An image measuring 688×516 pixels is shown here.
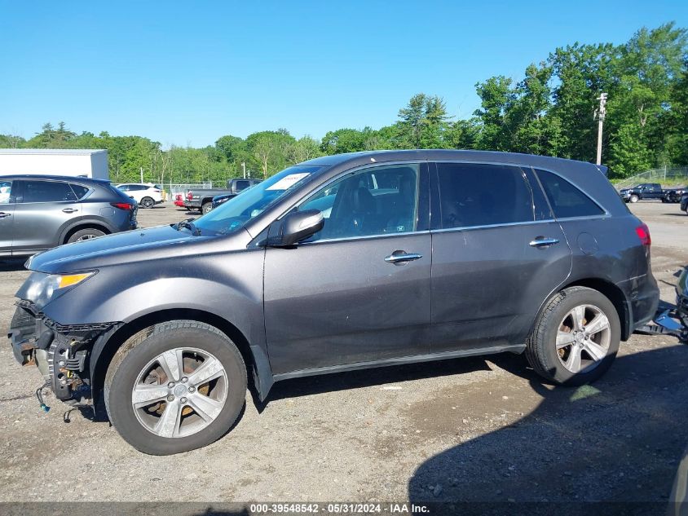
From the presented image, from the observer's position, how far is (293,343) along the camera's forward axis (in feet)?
12.1

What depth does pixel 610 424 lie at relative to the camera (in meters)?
3.89

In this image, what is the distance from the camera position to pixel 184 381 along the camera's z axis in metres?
3.47

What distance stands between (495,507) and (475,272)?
1.64 metres

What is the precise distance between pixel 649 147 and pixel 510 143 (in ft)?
71.3

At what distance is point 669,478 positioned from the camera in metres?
3.21

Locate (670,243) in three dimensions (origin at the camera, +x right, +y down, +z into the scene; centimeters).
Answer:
(797, -36, 1379)

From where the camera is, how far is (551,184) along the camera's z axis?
4564mm

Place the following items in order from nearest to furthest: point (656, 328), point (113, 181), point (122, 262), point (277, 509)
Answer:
point (277, 509), point (122, 262), point (656, 328), point (113, 181)

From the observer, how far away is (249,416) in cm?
403

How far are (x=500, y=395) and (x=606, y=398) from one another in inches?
31.4

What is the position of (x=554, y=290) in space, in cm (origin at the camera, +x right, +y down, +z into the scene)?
(161, 25, 433)

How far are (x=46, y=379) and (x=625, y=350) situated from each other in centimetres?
502

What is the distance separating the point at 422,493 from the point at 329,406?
4.16 ft

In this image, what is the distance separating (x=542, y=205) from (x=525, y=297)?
764 millimetres

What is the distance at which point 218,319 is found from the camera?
11.7ft

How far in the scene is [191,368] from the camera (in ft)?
11.6

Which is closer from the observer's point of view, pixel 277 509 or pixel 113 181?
pixel 277 509

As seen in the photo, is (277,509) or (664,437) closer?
(277,509)

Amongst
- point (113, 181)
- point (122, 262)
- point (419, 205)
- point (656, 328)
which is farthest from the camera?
point (113, 181)

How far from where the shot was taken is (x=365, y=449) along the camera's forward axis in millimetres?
3551

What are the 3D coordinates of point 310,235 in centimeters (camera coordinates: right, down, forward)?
(-22, -15, 368)

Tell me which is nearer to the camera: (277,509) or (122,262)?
(277,509)
